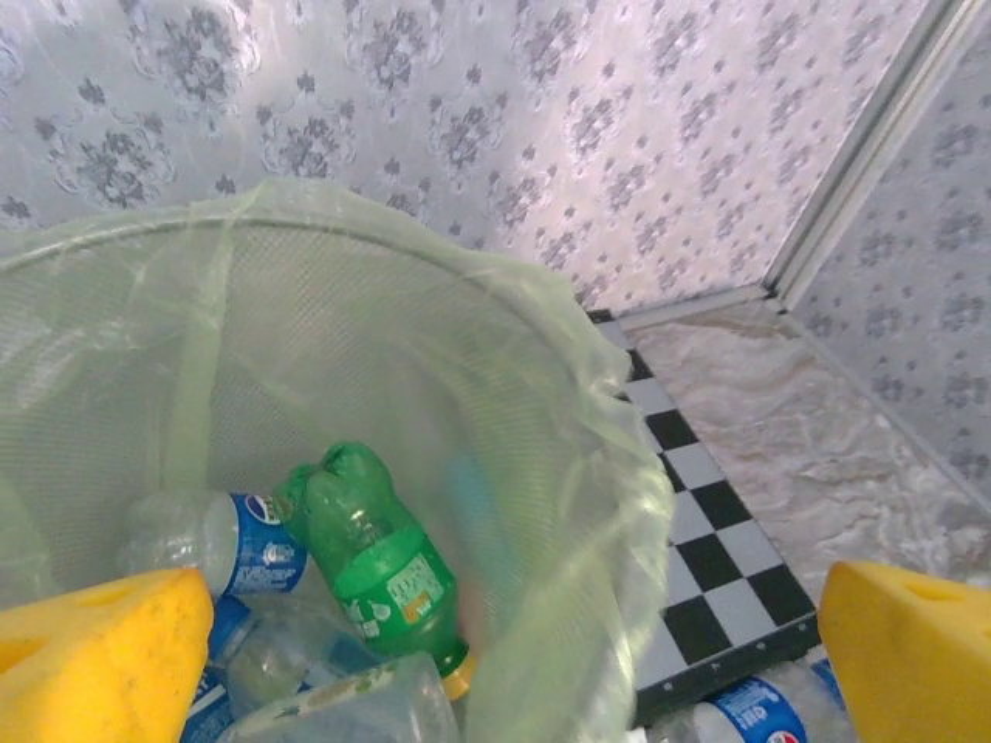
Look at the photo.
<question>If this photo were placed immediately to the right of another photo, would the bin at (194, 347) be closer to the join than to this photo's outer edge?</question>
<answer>yes</answer>
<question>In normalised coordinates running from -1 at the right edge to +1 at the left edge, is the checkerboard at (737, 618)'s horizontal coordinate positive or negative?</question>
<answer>negative</answer>
